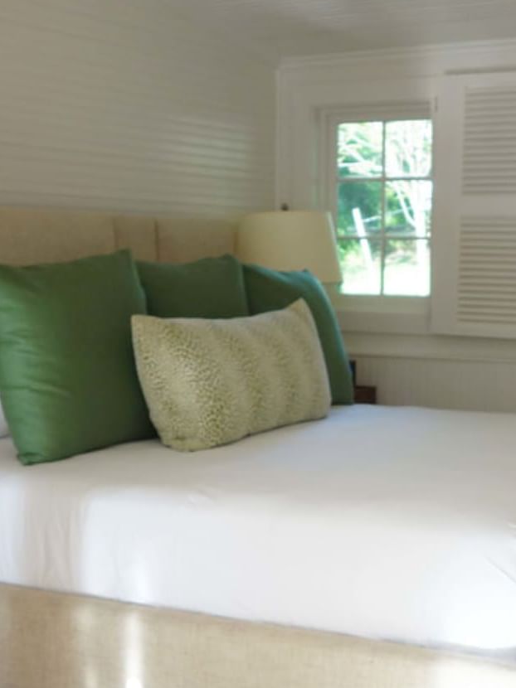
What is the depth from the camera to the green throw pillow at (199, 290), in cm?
409.0
